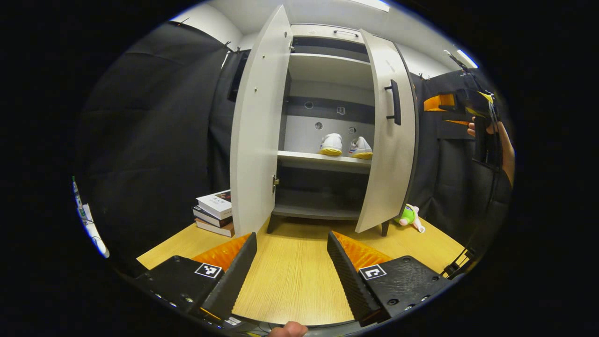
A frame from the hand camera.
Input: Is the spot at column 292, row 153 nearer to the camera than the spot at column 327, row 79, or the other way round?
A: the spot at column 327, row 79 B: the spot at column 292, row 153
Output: B
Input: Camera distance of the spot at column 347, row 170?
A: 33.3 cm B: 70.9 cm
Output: B
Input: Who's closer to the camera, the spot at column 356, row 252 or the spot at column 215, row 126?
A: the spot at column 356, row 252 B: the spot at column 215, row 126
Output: A
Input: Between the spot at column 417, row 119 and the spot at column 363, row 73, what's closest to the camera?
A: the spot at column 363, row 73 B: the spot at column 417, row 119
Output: B
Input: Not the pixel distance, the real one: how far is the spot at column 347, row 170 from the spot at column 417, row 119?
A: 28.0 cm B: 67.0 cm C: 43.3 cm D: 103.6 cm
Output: C
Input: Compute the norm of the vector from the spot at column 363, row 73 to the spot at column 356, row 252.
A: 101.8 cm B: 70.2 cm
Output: B
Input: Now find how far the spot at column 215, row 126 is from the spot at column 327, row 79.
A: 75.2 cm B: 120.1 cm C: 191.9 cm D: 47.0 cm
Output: A
